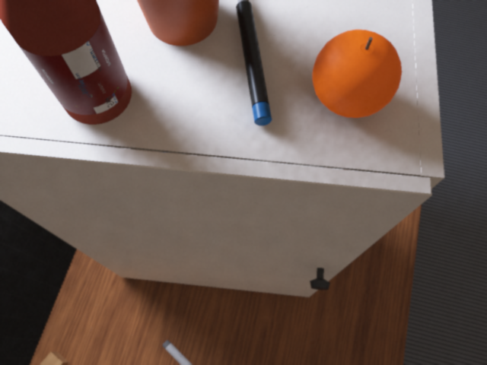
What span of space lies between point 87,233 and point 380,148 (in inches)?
15.36

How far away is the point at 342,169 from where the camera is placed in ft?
1.076

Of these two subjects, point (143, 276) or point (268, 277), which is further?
point (143, 276)

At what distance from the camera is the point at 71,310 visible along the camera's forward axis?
0.882 metres

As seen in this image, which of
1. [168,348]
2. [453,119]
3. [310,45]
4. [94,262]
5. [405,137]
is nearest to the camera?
[405,137]

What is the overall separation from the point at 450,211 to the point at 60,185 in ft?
5.866

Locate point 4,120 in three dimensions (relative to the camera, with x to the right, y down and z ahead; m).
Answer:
(-0.187, -0.048, 0.338)

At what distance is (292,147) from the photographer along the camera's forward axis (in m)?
0.331

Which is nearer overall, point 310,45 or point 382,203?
point 382,203

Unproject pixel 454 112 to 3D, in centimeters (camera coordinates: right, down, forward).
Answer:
(98.1, -32.7, 201.4)

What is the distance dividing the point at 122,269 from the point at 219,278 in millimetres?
184

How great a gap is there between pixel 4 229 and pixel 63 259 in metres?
0.359

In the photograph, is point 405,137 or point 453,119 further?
point 453,119

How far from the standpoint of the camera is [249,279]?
2.495 ft

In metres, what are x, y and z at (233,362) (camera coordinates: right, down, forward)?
(-0.019, 0.352, 0.848)

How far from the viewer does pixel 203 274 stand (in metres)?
0.766

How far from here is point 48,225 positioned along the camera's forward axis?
0.535m

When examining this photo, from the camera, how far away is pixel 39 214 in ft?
1.600

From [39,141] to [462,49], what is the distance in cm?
228.3

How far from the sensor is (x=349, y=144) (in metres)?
0.332

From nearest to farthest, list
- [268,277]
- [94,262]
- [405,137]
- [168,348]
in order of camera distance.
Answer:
[405,137] < [268,277] < [168,348] < [94,262]

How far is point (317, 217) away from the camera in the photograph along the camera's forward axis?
39.6 cm

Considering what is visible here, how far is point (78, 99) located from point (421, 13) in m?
0.295
